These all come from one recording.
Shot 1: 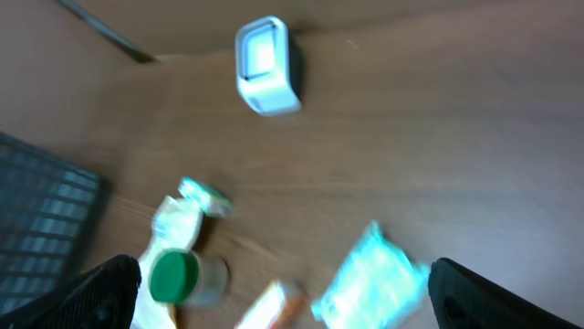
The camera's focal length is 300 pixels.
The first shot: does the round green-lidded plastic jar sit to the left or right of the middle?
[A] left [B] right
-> [A] left
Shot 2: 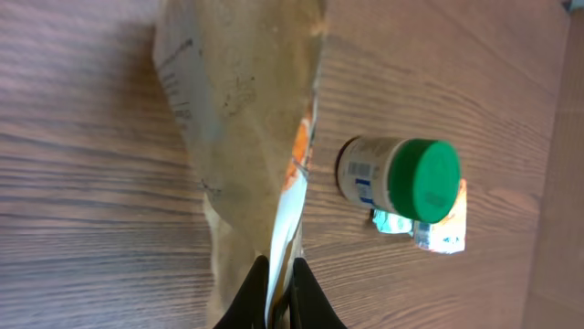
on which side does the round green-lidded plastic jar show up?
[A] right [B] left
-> [A] right
